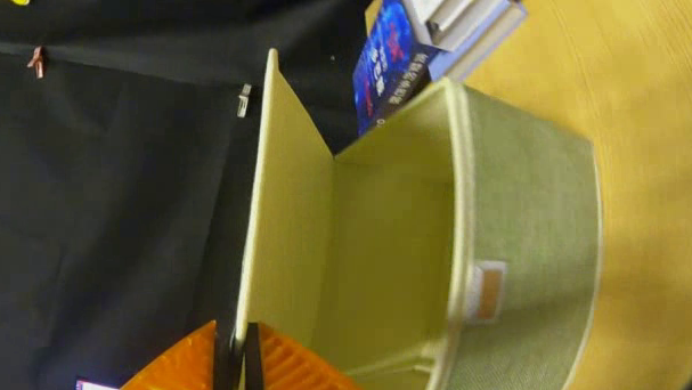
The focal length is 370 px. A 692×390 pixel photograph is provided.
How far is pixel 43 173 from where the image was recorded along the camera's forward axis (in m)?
0.825

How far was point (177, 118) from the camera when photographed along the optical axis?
997 millimetres

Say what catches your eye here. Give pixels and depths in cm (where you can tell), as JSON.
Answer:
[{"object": "wooden table", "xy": [651, 87]}, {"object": "storage box", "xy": [526, 259], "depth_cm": 21.0}]

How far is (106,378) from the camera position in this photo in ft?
2.493

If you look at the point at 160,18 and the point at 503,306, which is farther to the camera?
the point at 160,18

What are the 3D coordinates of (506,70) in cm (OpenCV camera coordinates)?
(19.7, -15.6, 38.8)

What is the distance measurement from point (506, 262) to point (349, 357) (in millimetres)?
224

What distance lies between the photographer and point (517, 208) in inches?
8.39

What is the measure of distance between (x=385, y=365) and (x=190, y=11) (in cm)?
97.6

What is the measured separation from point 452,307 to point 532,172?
4.48 inches

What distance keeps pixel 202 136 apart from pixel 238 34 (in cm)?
35.9

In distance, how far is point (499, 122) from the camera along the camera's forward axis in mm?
221

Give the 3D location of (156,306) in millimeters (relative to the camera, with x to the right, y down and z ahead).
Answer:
(-477, 350, 858)

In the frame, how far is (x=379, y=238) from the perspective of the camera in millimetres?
381

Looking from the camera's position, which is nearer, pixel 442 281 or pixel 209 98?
pixel 442 281

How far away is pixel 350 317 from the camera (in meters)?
0.357

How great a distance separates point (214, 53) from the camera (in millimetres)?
987

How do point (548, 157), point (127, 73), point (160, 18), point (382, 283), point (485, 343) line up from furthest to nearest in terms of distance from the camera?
point (127, 73)
point (160, 18)
point (382, 283)
point (548, 157)
point (485, 343)
